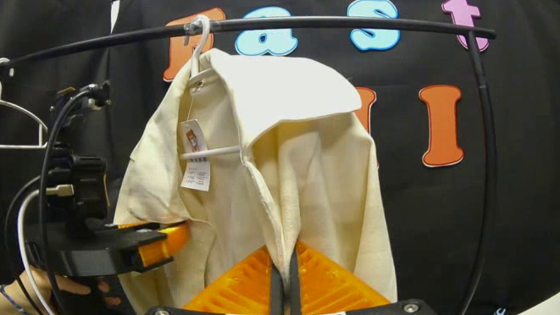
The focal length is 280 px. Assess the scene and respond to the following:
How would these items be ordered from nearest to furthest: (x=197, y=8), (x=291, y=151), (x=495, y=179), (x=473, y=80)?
(x=291, y=151), (x=495, y=179), (x=473, y=80), (x=197, y=8)

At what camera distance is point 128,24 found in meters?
1.055

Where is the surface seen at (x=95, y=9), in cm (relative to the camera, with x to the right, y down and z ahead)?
(-93.8, -78.0, 91.8)

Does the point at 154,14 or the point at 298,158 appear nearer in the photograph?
the point at 298,158

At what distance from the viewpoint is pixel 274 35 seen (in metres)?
0.955

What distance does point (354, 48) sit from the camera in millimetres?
894

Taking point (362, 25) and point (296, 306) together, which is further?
point (362, 25)

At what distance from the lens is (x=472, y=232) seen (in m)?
0.821

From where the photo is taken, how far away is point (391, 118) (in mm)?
867

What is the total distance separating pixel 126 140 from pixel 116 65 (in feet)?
1.351

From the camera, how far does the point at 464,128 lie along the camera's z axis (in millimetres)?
821

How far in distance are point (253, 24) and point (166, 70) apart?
32.61 inches

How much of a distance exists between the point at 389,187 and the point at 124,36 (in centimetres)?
88.5

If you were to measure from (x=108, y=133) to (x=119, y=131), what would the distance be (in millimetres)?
54

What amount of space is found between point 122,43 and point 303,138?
1.180 ft

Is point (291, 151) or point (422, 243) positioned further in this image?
point (422, 243)

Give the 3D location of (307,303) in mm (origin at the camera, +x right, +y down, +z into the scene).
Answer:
(10, 67, 93)

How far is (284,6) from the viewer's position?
0.963 meters

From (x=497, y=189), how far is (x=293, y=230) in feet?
3.549

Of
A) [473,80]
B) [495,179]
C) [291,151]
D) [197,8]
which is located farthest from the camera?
[197,8]

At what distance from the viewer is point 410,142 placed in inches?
33.76

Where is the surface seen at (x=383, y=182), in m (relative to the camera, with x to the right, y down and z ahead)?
(0.350, 0.106, 0.879)

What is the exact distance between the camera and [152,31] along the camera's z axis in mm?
329
